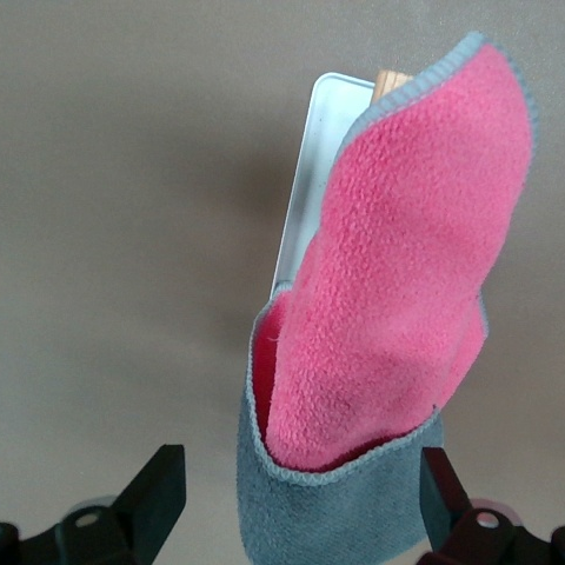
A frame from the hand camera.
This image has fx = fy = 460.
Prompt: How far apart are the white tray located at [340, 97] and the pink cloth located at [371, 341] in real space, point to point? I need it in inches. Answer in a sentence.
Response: The segment joining the white tray located at [340, 97] and the pink cloth located at [371, 341] has a length of 5.9 in.

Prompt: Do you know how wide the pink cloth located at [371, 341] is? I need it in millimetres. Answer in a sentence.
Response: The physical width of the pink cloth located at [371, 341] comes out to 59 mm.

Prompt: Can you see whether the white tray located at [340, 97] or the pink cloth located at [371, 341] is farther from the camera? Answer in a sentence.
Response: Of the white tray located at [340, 97] and the pink cloth located at [371, 341], the camera is farther from the white tray.

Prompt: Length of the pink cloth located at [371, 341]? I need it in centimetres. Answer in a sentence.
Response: The longest measurement of the pink cloth located at [371, 341] is around 15.1 cm.

